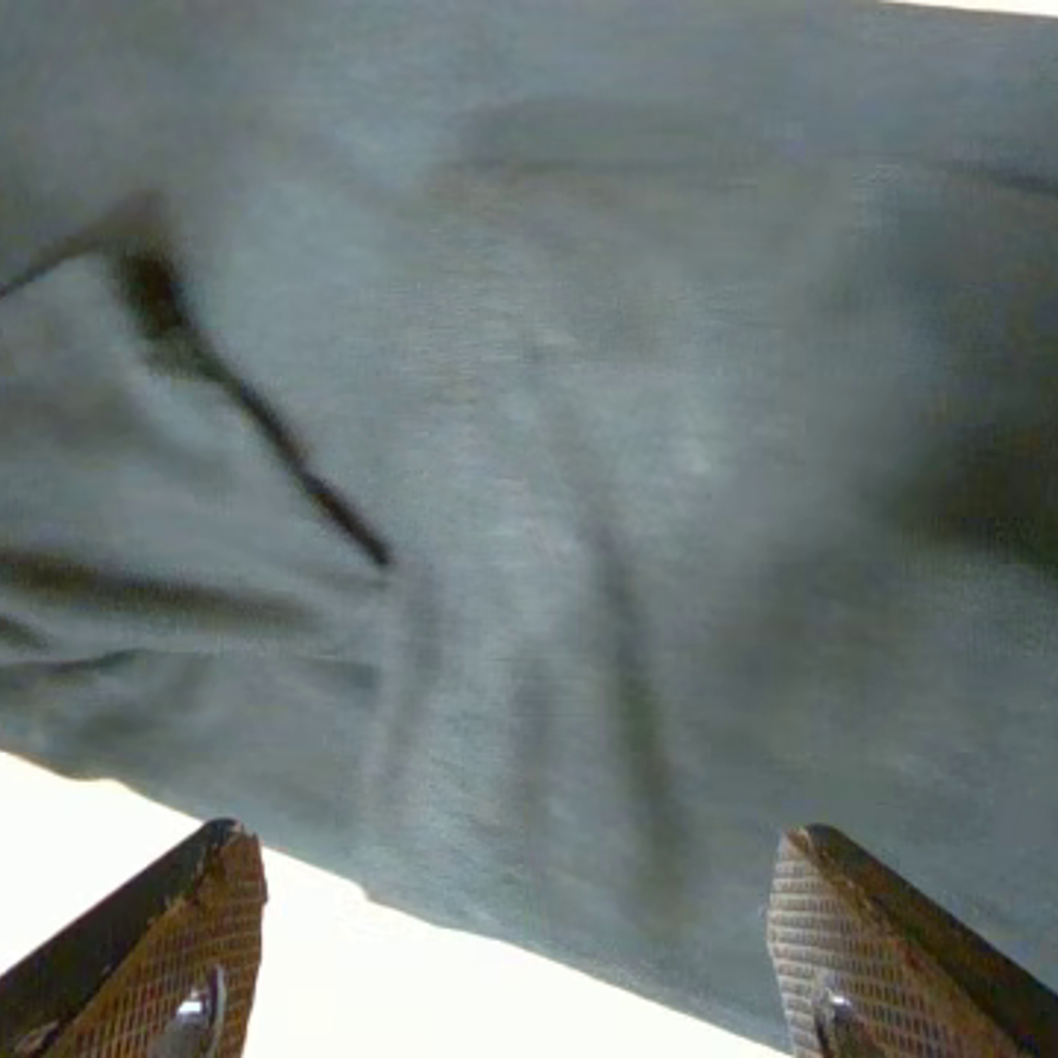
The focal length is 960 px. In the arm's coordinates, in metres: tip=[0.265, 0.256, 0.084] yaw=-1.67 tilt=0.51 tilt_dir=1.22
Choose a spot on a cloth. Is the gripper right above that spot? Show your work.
Cloth: at (833, 280)
Spot straight below the gripper: (760, 583)
Error right in the image ≈ 0.008 m
Error up in the image ≈ 0.053 m
Image right, in the arm's axes = (cos(yaw), sin(yaw)) = (cos(-1.67), sin(-1.67)) = (-0.099, -0.995)
Image up, in the arm's axes = (-sin(yaw), cos(yaw)) = (0.995, -0.099)
Move = error right · image right + error up · image up = 0.008 · (-0.099, -0.995) + 0.053 · (0.995, -0.099) = (0.052, -0.013) m
New position = tip + move = (0.265, 0.256) + (0.052, -0.013) = (0.317, 0.243) m
Distance to move = √(0.052² + (-0.013)²) = 0.054 m
Lined up (within 0.02 m)? 0.054 ≥ 0.02, so no
